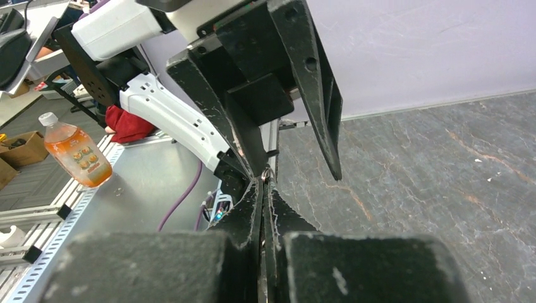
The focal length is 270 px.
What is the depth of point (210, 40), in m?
0.181
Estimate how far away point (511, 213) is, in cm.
41.7
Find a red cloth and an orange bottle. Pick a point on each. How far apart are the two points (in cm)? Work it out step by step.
Red cloth: pixel (133, 129), depth ≈ 81.3 cm
Orange bottle: pixel (69, 144), depth ≈ 61.1 cm
Difference in the image plane ≈ 6.9 cm
Depth difference = 81.3 - 61.1 = 20.2 cm
Straight-line distance = √(difference in the image plane² + depth difference²) = √(6.9² + 20.2²) = 21.3 cm
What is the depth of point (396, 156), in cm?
55.4
